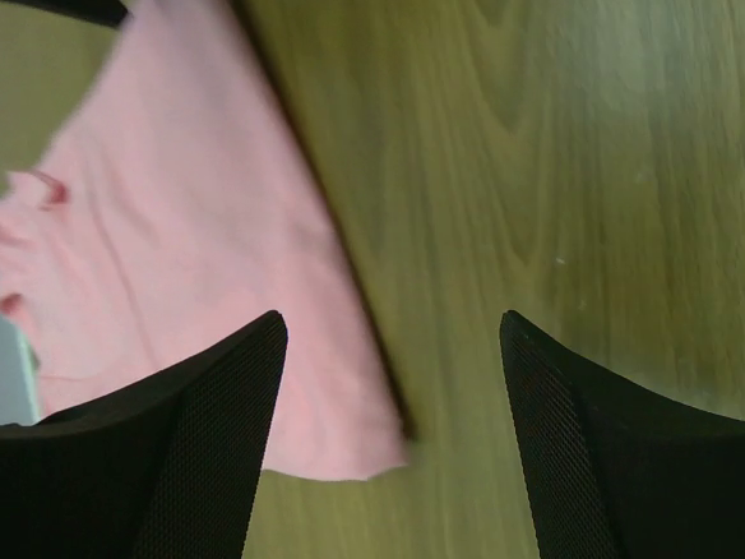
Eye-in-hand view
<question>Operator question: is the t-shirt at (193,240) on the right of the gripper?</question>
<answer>No.</answer>
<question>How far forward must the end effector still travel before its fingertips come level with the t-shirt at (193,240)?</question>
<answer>10.4 cm ahead.</answer>
